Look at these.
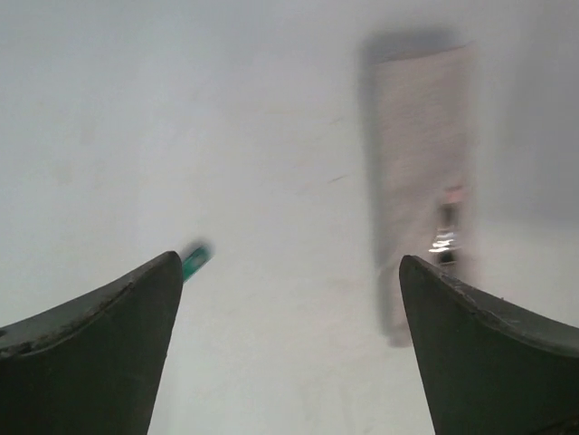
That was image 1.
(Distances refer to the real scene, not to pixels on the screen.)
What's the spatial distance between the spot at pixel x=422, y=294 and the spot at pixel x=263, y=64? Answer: I'd say 23.0 centimetres.
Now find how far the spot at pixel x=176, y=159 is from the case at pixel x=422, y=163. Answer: I'd say 20.9 centimetres.
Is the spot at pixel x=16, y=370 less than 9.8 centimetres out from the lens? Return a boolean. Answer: True
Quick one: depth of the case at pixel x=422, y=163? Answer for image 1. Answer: I'd estimate 34.4 centimetres.
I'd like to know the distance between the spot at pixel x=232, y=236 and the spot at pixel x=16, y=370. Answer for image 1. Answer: About 24.6 centimetres, straight-line.
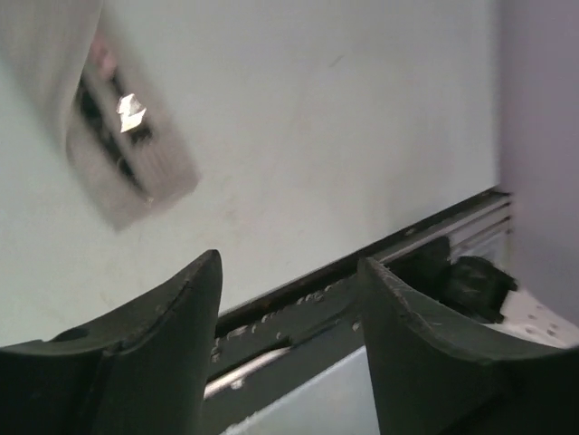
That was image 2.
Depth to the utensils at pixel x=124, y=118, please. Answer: It's about 33.7 centimetres away.
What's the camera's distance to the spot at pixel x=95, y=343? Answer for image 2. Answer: Somewhere near 6.7 centimetres.
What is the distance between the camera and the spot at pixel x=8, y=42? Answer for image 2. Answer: 29.7 centimetres.
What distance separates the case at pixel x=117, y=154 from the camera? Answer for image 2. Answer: I'd estimate 33.8 centimetres.
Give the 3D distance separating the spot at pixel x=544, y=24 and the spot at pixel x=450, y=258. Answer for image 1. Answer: Around 23.6 centimetres, point to point.
